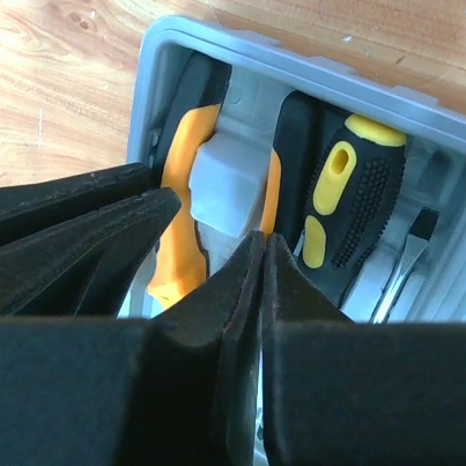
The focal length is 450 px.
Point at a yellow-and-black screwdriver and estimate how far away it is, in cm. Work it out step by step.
Position in the image: (354, 189)
Edges: (309, 193), (385, 225)
Size in pixels = sqrt((385 - 309)**2 + (225 - 193)**2) = 82 px
Physical size ~ 2.5 cm
Depth = focal length * physical size / size in pixels = 450 * 2.5 / 82 = 13.7 cm
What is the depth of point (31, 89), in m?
0.208
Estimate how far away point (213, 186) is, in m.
0.156
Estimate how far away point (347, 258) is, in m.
0.136
